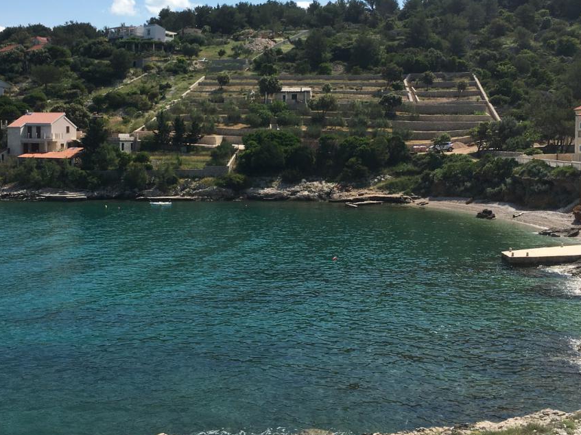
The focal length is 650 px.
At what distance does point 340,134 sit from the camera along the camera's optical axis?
257ft

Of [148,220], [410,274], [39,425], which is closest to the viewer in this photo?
[39,425]

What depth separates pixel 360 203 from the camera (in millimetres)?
66979

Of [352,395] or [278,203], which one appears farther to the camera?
[278,203]

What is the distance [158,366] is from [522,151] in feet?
183

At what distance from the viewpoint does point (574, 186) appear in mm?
55117

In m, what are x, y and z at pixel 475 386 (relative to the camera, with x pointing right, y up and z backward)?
(6.38, -5.87, -22.73)

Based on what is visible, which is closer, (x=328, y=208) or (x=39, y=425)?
(x=39, y=425)

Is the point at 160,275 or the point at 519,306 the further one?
the point at 160,275

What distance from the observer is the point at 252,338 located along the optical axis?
27.5 metres

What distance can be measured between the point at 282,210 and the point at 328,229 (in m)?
11.7

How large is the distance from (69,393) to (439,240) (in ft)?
106

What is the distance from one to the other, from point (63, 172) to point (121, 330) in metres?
52.1

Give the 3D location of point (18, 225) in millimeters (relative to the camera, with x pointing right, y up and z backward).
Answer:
(-23685, -660, -55602)

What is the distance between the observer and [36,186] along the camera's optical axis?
75149 millimetres

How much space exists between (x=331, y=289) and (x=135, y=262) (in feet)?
45.4

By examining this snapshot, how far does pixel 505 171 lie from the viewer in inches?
2488

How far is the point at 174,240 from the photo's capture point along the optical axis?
4864cm

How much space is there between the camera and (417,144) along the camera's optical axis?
78795 mm

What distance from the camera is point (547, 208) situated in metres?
56.9

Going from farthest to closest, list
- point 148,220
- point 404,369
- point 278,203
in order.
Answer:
1. point 278,203
2. point 148,220
3. point 404,369

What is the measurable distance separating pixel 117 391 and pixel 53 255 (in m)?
23.6

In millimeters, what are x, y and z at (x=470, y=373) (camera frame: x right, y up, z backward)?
(6544, -5682, -23844)
